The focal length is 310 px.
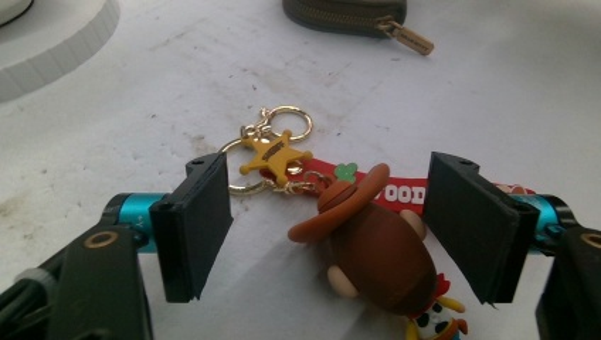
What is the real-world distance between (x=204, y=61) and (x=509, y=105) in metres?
0.179

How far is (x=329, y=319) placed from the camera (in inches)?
3.87

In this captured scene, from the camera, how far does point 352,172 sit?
0.417 feet

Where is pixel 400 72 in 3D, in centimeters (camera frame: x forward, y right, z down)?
(18.8, 6.2, -5.9)

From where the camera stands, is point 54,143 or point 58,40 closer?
point 54,143

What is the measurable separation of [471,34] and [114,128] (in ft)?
0.797

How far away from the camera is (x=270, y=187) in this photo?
0.127 metres

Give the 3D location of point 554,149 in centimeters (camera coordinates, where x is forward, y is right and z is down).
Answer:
(15.5, 13.0, -1.0)

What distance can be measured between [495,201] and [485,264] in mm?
15

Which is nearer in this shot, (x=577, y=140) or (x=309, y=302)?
(x=309, y=302)

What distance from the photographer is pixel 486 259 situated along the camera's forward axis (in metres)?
0.071

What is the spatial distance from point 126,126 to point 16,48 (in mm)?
73

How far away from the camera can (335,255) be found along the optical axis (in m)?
0.099

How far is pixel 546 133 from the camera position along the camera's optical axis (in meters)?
0.162

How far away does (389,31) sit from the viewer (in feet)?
0.646

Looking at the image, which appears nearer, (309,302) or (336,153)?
(309,302)

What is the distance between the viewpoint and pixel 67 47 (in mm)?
163
